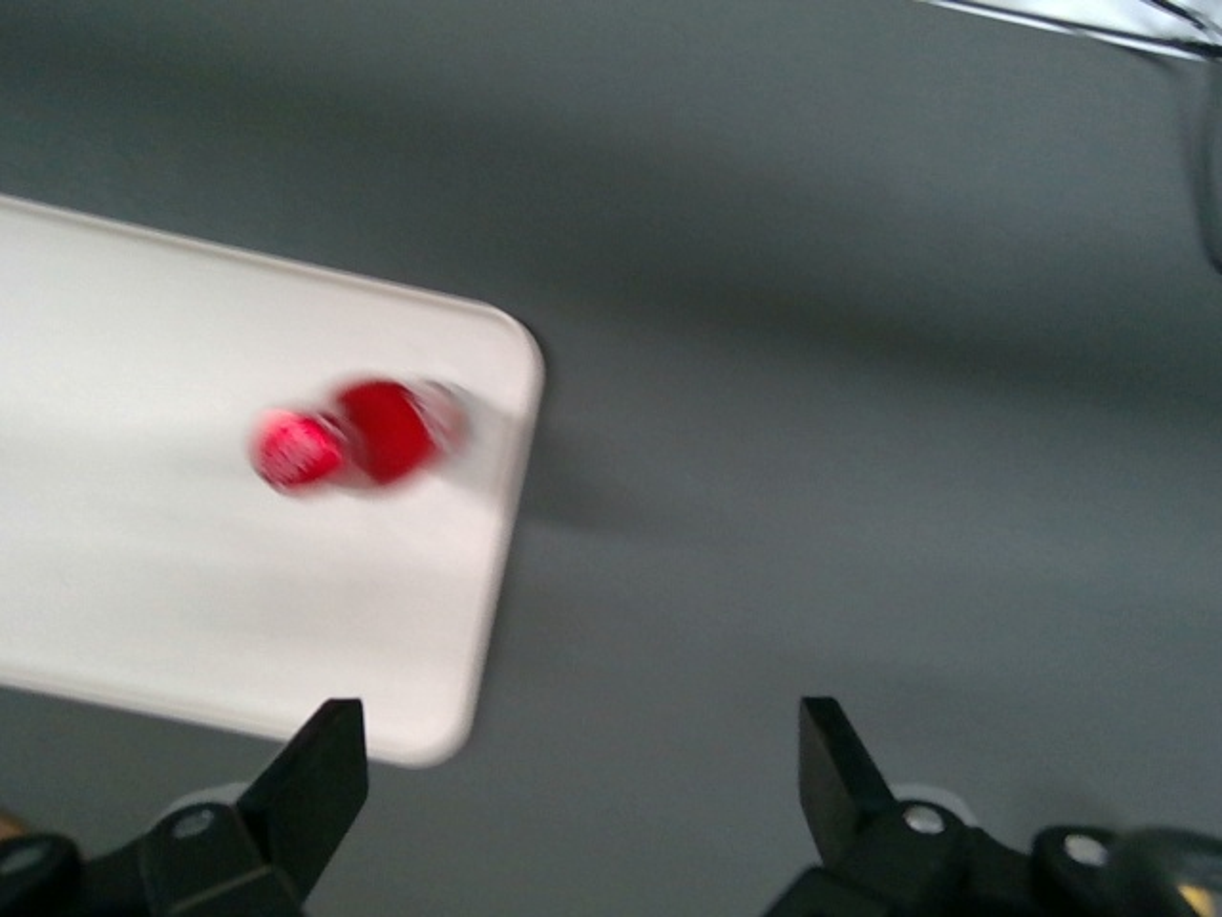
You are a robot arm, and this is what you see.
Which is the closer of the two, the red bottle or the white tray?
The red bottle.
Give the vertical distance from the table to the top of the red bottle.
7.0 in.
